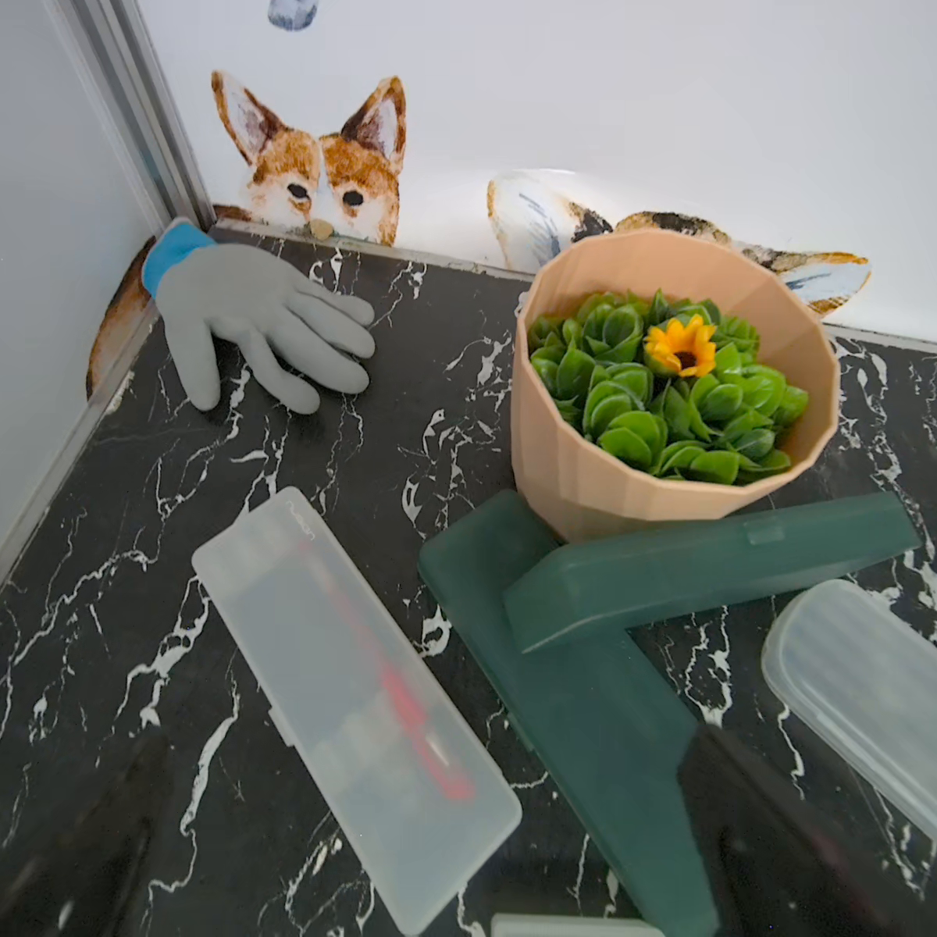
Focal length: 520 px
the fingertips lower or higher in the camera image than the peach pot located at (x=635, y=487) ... lower
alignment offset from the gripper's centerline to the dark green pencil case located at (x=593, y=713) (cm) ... 7.6 to the right and 12.4 down
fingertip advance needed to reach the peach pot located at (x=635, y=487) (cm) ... 11.6
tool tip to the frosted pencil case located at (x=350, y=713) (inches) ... 6.8
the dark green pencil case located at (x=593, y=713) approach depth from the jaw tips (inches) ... 4.2
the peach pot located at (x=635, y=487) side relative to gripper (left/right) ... right
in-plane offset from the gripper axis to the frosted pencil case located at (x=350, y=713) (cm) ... 3.9 to the left and 12.7 down
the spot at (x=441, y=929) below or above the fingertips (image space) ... below
